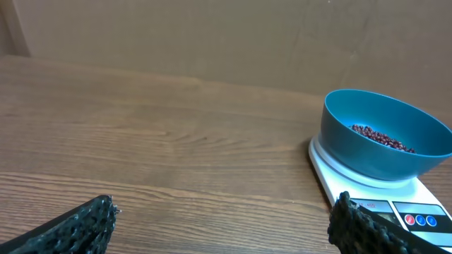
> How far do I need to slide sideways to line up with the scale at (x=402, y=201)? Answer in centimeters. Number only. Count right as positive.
+23
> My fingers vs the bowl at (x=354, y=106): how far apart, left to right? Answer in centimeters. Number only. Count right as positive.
+22
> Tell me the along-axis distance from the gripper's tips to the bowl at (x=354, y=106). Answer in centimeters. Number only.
30
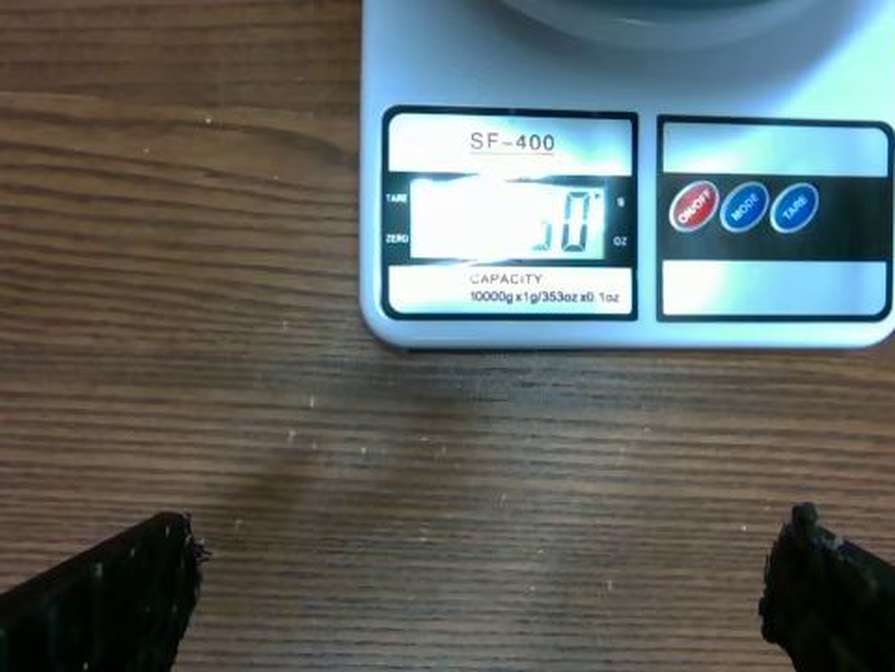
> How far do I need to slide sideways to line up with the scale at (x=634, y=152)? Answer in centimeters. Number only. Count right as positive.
+4
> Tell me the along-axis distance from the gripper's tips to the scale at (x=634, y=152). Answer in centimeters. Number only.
10
